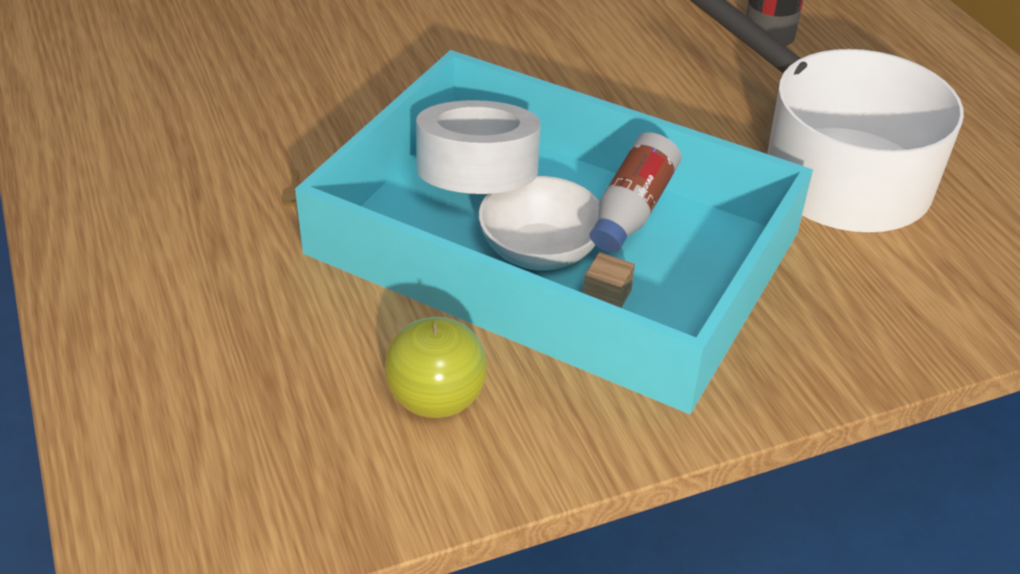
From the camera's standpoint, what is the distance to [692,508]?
6.674 ft

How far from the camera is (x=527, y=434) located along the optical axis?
951mm

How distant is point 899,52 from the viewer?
1.376 m

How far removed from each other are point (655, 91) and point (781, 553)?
971mm

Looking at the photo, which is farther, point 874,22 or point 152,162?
point 874,22

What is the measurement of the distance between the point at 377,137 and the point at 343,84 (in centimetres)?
19.7

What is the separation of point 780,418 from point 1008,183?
0.418 m

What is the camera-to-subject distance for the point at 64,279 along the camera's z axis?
1.066 m

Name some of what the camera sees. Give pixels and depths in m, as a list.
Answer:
- pot (859, 116): 1.245 m
- cube (609, 279): 1.030 m

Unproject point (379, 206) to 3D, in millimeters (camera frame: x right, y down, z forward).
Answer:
(-123, -76, 1146)

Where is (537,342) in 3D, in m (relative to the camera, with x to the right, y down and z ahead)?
(0.023, 0.046, 1.011)

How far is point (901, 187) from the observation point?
110.8cm

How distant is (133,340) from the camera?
1014mm

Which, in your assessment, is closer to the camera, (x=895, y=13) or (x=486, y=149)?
(x=486, y=149)

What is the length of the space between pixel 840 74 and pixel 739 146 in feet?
0.593

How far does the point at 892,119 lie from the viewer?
4.033 feet

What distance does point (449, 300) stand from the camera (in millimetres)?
1035

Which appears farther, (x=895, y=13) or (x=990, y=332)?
(x=895, y=13)
